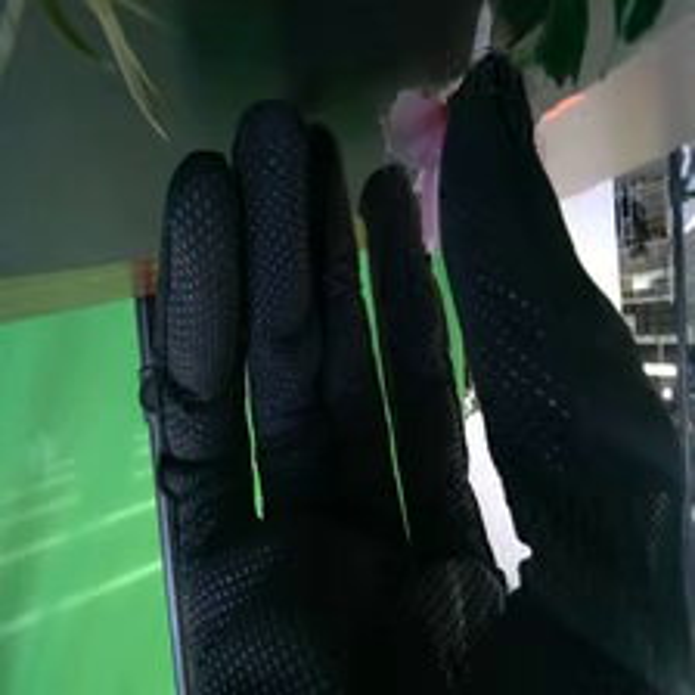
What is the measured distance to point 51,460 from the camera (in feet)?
3.21

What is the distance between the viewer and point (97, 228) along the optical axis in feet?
0.57

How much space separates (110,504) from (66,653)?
0.25m

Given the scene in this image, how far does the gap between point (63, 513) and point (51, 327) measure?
300 mm

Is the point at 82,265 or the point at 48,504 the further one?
the point at 48,504

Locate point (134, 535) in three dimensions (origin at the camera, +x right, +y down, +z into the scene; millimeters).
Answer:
(-653, 324, 1052)

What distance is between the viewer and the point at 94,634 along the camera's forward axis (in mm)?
1023

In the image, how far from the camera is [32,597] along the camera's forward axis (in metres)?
0.96

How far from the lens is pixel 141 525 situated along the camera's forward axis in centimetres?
105.7

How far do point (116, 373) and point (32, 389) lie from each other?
0.20 m

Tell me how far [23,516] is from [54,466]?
0.10 m

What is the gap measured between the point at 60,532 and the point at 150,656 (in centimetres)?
33.0

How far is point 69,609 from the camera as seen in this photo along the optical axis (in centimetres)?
99.9

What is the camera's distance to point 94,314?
39.46 inches

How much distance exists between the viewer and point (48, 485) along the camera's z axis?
97.8 centimetres

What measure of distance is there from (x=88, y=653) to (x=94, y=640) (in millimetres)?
23

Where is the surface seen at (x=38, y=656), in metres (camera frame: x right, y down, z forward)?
(-0.868, 0.487, 0.969)

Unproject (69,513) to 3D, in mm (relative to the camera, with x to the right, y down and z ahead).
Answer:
(-807, 272, 997)

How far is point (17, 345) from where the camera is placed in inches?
37.41
